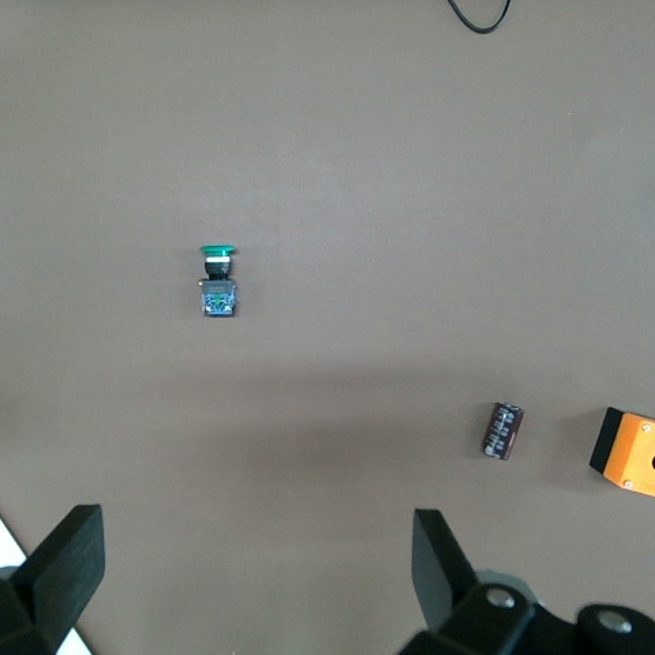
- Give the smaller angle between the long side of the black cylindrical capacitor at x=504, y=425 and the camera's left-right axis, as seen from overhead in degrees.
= 71
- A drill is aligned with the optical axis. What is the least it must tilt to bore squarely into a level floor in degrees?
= 6
